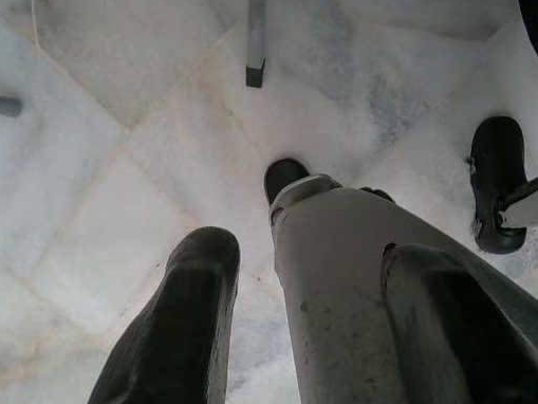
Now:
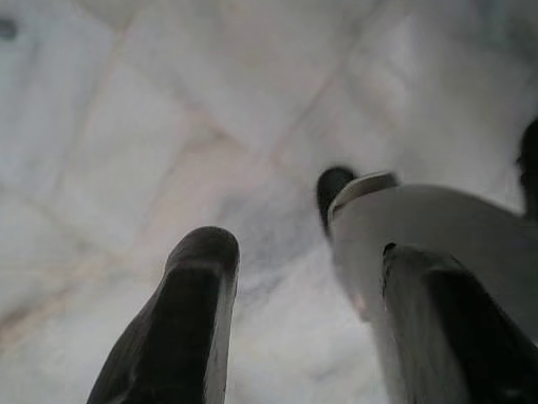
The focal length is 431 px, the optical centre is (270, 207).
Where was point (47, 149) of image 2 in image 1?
[36, 225]
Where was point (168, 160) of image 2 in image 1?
[156, 256]
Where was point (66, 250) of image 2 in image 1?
[40, 321]
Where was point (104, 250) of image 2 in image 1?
[79, 327]
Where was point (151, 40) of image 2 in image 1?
[157, 143]
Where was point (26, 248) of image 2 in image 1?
[1, 312]
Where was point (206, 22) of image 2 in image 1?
[214, 137]
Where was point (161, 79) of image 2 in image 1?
[161, 181]
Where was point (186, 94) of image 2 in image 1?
[183, 199]
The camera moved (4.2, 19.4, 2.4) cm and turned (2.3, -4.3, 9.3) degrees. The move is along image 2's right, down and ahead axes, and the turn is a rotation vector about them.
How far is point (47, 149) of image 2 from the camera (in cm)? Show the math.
Same point in image 1: (36, 225)
Lens distortion: small
With the camera's turn undone = (36, 225) rotated by (-2.3, 4.3, -9.3) degrees = (82, 275)
Disparity in y = 275 − 149 = 126 px
Pixels from centre = 275 − 207 = 68 px
Depth = (focal length × move down − pixels from centre × move ahead) ÷ disparity = (431 × 19.4 − 68 × 2.4) ÷ 126 = (8361.4 − 163.2) ÷ 126 = 8198.2 ÷ 126 = 65.1 cm
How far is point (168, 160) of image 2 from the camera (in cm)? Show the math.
Same point in image 1: (156, 256)
Lens distortion: small
With the camera's turn undone = (156, 256) rotated by (-2.3, 4.3, -9.3) degrees = (200, 288)
Disparity in y = 288 − 160 = 128 px
Pixels from centre = 288 − 207 = 81 px
Depth = (focal length × move down − pixels from centre × move ahead) ÷ disparity = (431 × 19.4 − 81 × 2.4) ÷ 128 = (8361.4 − 194.4) ÷ 128 = 8167 ÷ 128 = 63.8 cm
